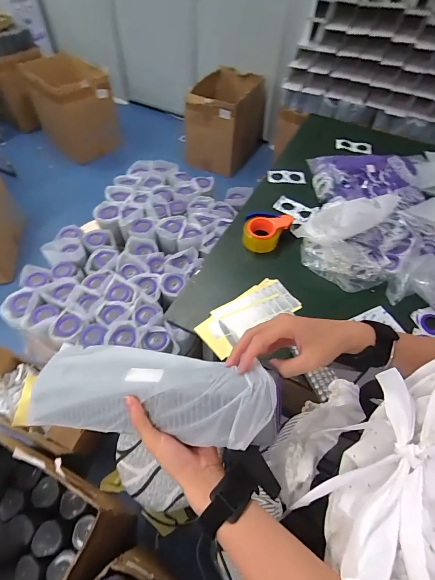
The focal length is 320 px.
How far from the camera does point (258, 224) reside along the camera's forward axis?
0.94m

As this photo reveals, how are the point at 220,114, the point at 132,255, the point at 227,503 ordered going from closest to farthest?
the point at 227,503 < the point at 132,255 < the point at 220,114

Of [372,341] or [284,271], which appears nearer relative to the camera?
[372,341]

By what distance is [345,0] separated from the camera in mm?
1722

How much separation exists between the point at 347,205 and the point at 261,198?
1.005ft

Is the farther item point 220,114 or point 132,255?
point 220,114

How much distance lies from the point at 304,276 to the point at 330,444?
557 mm

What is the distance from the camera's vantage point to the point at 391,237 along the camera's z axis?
0.92m

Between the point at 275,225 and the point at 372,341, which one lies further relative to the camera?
the point at 275,225

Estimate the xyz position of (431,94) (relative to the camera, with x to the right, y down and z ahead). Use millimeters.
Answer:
(1161, -1062, 1743)

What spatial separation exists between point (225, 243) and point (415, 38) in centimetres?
169.3

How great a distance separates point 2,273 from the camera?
172.7 centimetres

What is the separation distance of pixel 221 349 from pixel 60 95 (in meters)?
2.31

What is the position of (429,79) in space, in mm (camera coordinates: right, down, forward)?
(1151, -1140, 1742)

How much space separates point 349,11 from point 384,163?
48.57 inches

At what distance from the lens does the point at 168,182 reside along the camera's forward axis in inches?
50.84

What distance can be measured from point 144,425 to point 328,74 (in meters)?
2.25

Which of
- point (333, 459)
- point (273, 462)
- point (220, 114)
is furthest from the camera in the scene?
point (220, 114)

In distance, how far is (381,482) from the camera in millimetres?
261

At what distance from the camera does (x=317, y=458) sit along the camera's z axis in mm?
391

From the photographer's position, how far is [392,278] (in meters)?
0.87

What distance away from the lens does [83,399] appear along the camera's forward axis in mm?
383

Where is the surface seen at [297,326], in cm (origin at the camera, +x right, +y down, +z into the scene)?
(9.3, 4.2, 37.4)
